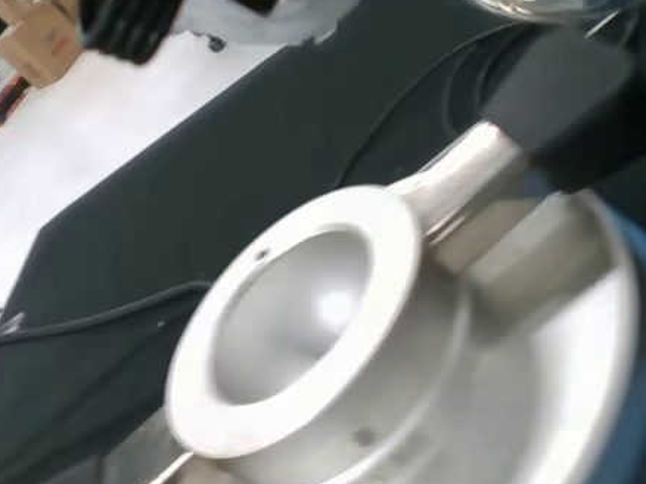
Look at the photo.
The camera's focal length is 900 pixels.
Query: The surface at column 84, row 452 — depth?
(A) 0.5 m (B) 1.0 m
Result: A
Query: I'd like the distance from the camera to the surface at column 157, row 112.
(A) 0.7 m (B) 3.4 m (C) 0.3 m (D) 1.6 m
Result: B
Query: From the camera, how far is the surface at column 8, row 171?
(A) 18.4 m (B) 8.8 m (C) 4.2 m
Result: C
Query: Give an estimate of the distance between the surface at column 19, row 158 and the surface at column 157, row 112.
(A) 0.8 m (B) 1.2 m (C) 0.6 m (D) 0.4 m
Result: B
Query: So how far away from us is the surface at column 14, row 377 in this picture?
(A) 0.6 m (B) 0.4 m
Result: A
Query: Please report the distance between the lens and the surface at column 19, row 158.
(A) 2.9 m (B) 4.2 m
Result: B
Query: Depth reading at the surface at column 81, row 292?
(A) 4.7 m (B) 0.7 m (C) 1.3 m (D) 2.4 m
Result: B
